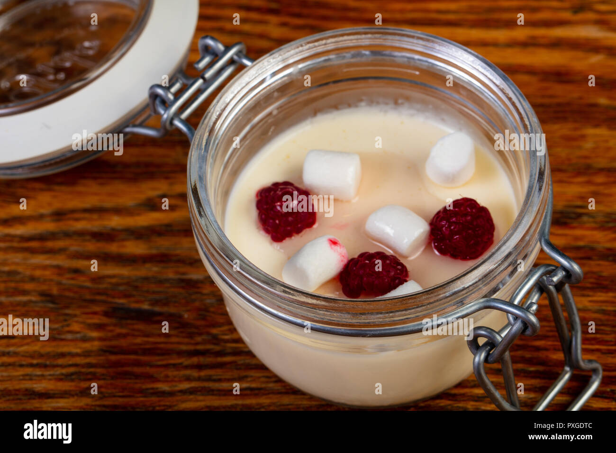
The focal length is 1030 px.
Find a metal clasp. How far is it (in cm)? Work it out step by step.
Pixel: (530, 327)
Edges: (517, 410), (550, 182)
Size in pixels = sqrt((550 - 517)^2 + (410 - 182)^2) = 230 px
Real size ≈ 5.8 cm
Distance = focal length * real size / size in pixels = 1030 * 5.8 / 230 = 26.0 cm
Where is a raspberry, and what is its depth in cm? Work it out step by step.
Pixel: (373, 274)
Edges: (340, 280), (406, 268)
Size in pixels = sqrt((406 - 340)^2 + (280 - 268)^2) = 67 px
Real size ≈ 1.8 cm
Distance = focal length * real size / size in pixels = 1030 * 1.8 / 67 = 27.7 cm
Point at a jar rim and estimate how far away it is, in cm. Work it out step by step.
Pixel: (298, 295)
Edges: (192, 216), (547, 164)
Size in pixels = sqrt((547 - 192)^2 + (216 - 164)^2) = 359 px
Real size ≈ 9.1 cm
Distance = focal length * real size / size in pixels = 1030 * 9.1 / 359 = 26.1 cm
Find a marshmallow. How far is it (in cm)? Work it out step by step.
Pixel: (315, 263)
Edges: (285, 282), (344, 246)
Size in pixels = sqrt((344 - 285)^2 + (282 - 246)^2) = 69 px
Real size ≈ 1.8 cm
Distance = focal length * real size / size in pixels = 1030 * 1.8 / 69 = 26.9 cm
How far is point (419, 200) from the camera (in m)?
0.29
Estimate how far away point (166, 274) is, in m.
0.33
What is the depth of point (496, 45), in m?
0.37
